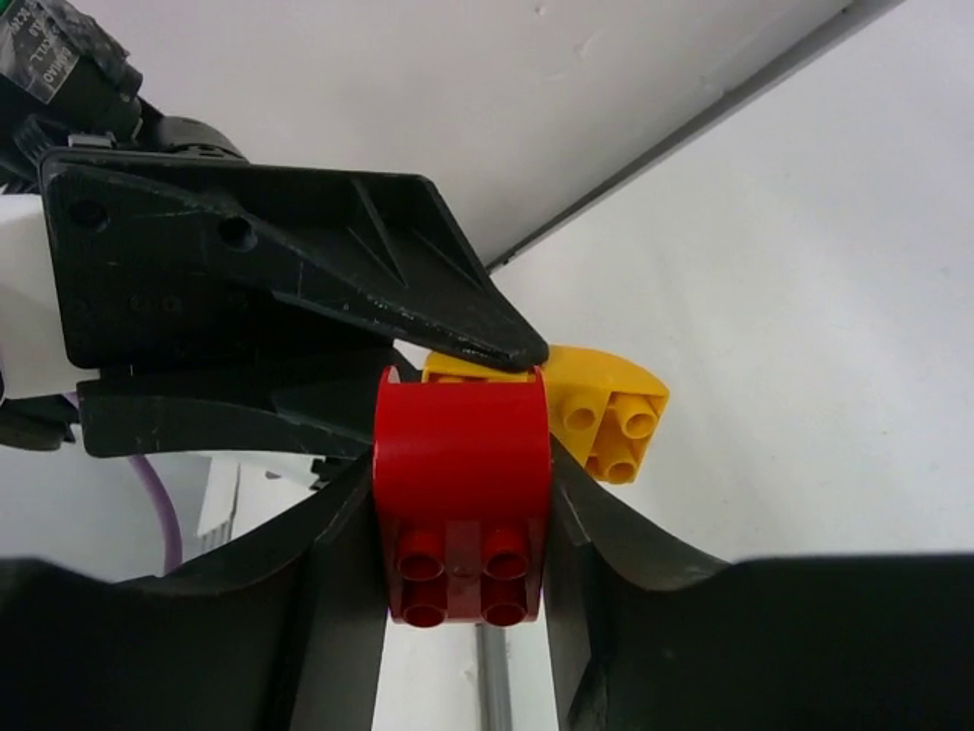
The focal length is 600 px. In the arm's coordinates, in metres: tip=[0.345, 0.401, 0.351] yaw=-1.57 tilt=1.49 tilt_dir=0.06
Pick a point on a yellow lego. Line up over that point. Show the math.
Yellow lego: at (606, 404)
Going straight down, the gripper lands at: (820, 632)
Gap right in the picture: about 0.028 m (as if seen from straight overhead; perspective puts the point's pixel left of the landing spot)
Gap up in the picture: about 0.012 m
Picture right, in the arm's axes = (cos(yaw), sin(yaw)) = (cos(-1.57), sin(-1.57)) = (0.001, -1.000)
Picture up, in the arm's axes = (-sin(yaw), cos(yaw)) = (1.000, 0.001)
Move = gap right * picture right + gap up * picture up = 0.028 * (0.001, -1.000) + 0.012 * (1.000, 0.001) = (0.012, -0.028) m
Goal = tip + move = (0.345, 0.401) + (0.012, -0.028) = (0.357, 0.373) m
Length of the move = sqrt(0.012^2 + (-0.028)^2) = 0.030 m
Already lined up (within 0.02 m)? 0.030 >= 0.02, so no
